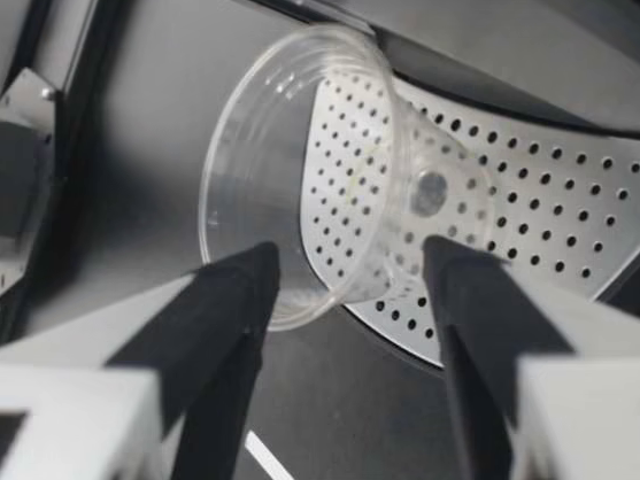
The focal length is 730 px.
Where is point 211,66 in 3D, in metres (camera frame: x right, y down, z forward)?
(-0.069, -0.112, 0.474)

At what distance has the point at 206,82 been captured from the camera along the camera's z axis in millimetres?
475

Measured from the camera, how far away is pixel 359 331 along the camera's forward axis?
329 mm

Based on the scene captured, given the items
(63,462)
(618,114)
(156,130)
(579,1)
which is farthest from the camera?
(156,130)

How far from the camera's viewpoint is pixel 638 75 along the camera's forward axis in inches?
6.17

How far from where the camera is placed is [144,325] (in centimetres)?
8.0

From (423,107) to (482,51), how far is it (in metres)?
0.121

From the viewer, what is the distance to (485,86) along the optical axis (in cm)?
25.6

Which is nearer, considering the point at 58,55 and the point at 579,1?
the point at 579,1

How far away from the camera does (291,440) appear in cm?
34.7

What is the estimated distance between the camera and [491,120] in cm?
26.3

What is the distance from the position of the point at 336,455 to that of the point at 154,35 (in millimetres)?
356

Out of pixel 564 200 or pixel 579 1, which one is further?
pixel 564 200

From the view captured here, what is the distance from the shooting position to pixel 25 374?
0.067m

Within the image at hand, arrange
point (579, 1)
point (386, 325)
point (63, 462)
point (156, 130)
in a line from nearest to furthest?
1. point (63, 462)
2. point (579, 1)
3. point (386, 325)
4. point (156, 130)

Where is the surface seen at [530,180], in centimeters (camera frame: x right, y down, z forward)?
(7.1, -2.0, 24.8)

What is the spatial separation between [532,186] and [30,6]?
625mm

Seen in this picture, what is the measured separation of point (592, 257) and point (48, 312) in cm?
47.8

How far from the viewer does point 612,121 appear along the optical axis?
21.4cm

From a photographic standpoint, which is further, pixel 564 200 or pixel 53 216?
pixel 53 216

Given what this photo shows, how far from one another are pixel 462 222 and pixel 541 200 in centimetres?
2.7

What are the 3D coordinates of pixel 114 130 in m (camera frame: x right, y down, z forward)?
(-0.158, -0.084, 0.566)

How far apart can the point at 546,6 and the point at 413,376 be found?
7.82 inches
